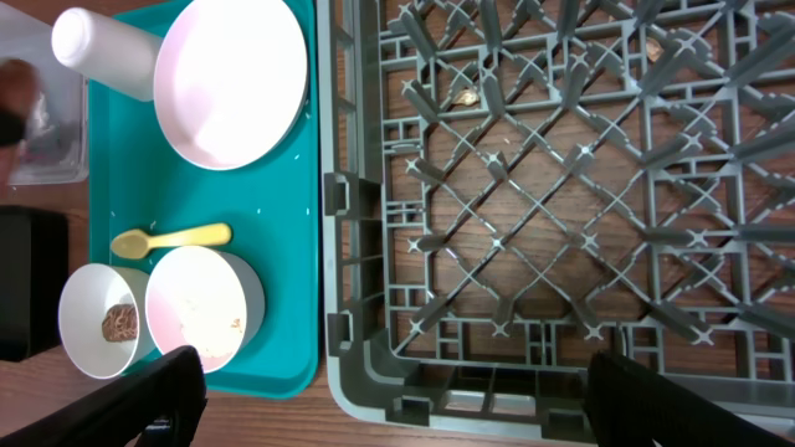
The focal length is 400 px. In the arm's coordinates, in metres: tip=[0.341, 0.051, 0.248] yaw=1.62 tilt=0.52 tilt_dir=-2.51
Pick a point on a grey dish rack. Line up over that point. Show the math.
Grey dish rack: pixel (487, 379)
Going straight down, the gripper lands at: (486, 265)
Offset right in the image ≈ 0.004 m
Offset up in the image ≈ -0.087 m
Image right, in the arm's axes = (cos(yaw), sin(yaw)) = (cos(1.62), sin(1.62)) = (-0.049, 0.999)
Image up, in the arm's axes = (-sin(yaw), cos(yaw)) = (-0.999, -0.049)
Move = offset right * image right + offset up * image up = 0.004 * (-0.049, 0.999) + (-0.087) * (-0.999, -0.049) = (0.087, 0.008) m
Target = tip + move = (0.341, 0.051) + (0.087, 0.008) = (0.428, 0.059) m
Length of the move = sqrt(0.087^2 + 0.008^2) = 0.087 m
Already lined up (within 0.02 m)? 0.087 >= 0.02, so no
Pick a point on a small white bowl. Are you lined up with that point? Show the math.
Small white bowl: pixel (205, 296)
Going straight down, the gripper lands at: (486, 265)
Offset right in the image ≈ -0.275 m
Offset up in the image ≈ -0.042 m
Image right, in the arm's axes = (cos(yaw), sin(yaw)) = (cos(1.62), sin(1.62)) = (-0.049, 0.999)
Image up, in the arm's axes = (-sin(yaw), cos(yaw)) = (-0.999, -0.049)
Move = offset right * image right + offset up * image up = -0.275 * (-0.049, 0.999) + (-0.042) * (-0.999, -0.049) = (0.055, -0.273) m
Target = tip + move = (0.341, 0.051) + (0.055, -0.273) = (0.396, -0.222) m
Length of the move = sqrt(0.055^2 + (-0.273)^2) = 0.278 m
Lined up (within 0.02 m)? 0.278 >= 0.02, so no
